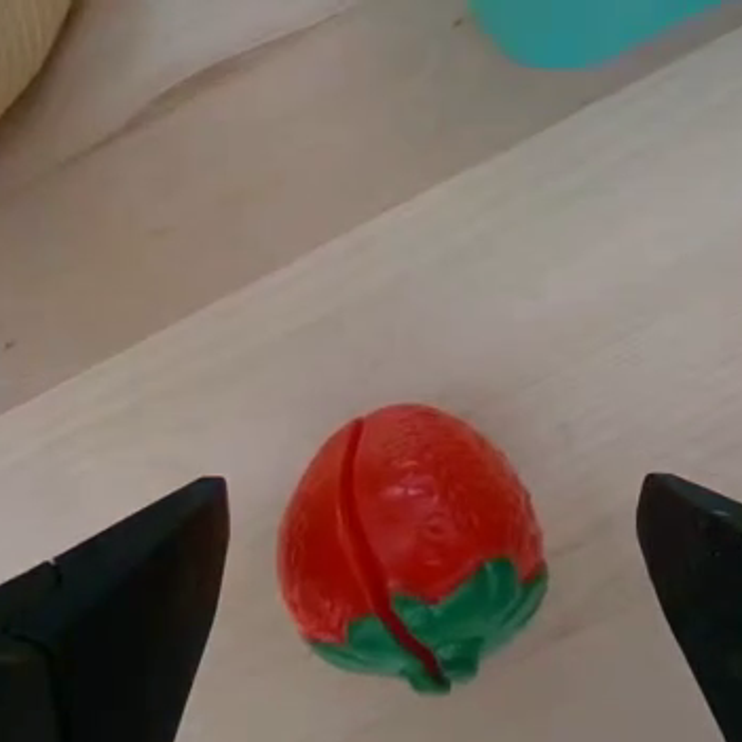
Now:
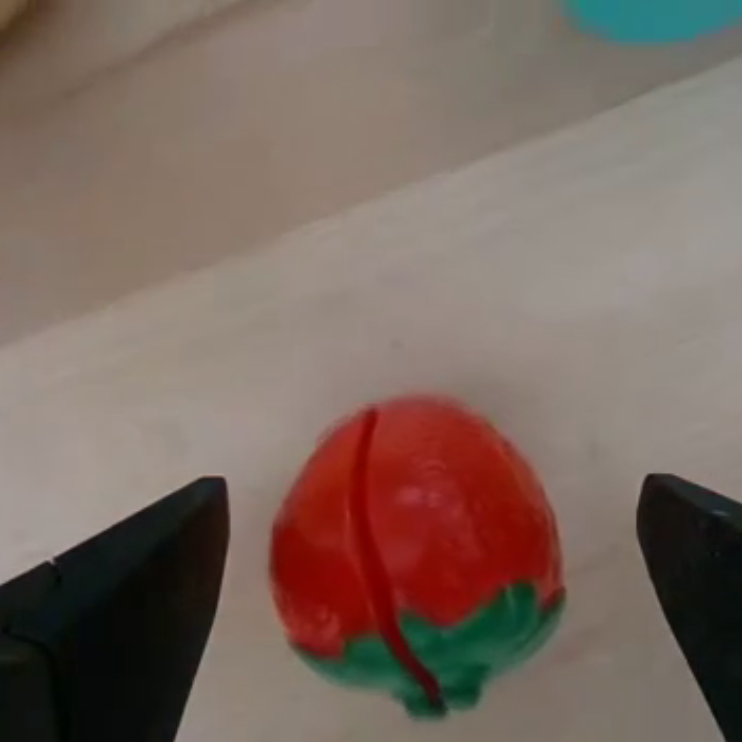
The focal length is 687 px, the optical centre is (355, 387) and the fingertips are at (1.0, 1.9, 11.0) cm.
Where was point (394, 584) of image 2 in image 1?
[386, 571]
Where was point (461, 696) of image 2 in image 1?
[460, 667]
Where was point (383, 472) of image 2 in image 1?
[369, 473]
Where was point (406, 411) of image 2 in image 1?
[388, 419]
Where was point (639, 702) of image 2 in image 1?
[635, 670]
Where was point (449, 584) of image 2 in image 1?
[433, 565]
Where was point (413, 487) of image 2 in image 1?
[396, 483]
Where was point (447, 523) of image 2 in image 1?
[427, 511]
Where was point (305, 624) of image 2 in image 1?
[313, 618]
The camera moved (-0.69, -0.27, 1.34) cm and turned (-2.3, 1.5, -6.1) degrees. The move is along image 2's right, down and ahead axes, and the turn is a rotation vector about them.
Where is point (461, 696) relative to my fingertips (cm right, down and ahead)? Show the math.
Same point in image 1: (460, 667)
Lens distortion: small
Corrected for the turn = (460, 667) rotated by (2.3, -1.5, 6.1) degrees = (412, 643)
Shift in y = 643 − 696 = -53 px
Pixels from centre = 643 − 387 = 256 px
Depth = (focal length × move down − pixels from centre × move ahead) ÷ shift = (687 × (-0.27) − 256 × 1.34) ÷ (-53) = (-185.49 − 343.04) ÷ (-53) = -528.53 ÷ (-53) = 10.0 cm
Right of the camera = (x − centre x) × depth ÷ focal length = (461 − 355) × 10.0 ÷ 687 = 1.5 cm
Down from the camera = (y − centre y) × depth ÷ focal length = (696 − 387) × 10.0 ÷ 687 = 4.5 cm
Offset = (right, down, depth) − fingertips = (1.5, 4.5, 10.0) − (1.0, 1.9, 11.0) = (0.5, 2.6, -1.0) cm
Between the fingers? no
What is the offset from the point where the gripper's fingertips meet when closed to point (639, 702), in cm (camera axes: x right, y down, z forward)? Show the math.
Same point in image 1: (635, 670)
Lens distortion: small
Corrected for the turn = (635, 670) rotated by (2.3, -1.5, 6.1) degrees = (581, 662)
Shift in x = 581 − 639 = -58 px
Pixels from centre = 581 − 355 = 226 px
Depth = (focal length × move right − pixels from centre × move ahead) ÷ shift = (687 × (-0.69) − 226 × 1.34) ÷ (-58) = (-474.03 − 302.84) ÷ (-58) = -776.87 ÷ (-58) = 13.4 cm
Right of the camera = (x − centre x) × depth ÷ focal length = (639 − 355) × 13.4 ÷ 687 = 5.5 cm
Down from the camera = (y − centre y) × depth ÷ focal length = (702 − 387) × 13.4 ÷ 687 = 6.1 cm
Offset = (right, down, depth) − fingertips = (5.5, 6.1, 13.4) − (1.0, 1.9, 11.0) = (4.5, 4.2, 2.4) cm
Between the fingers? no
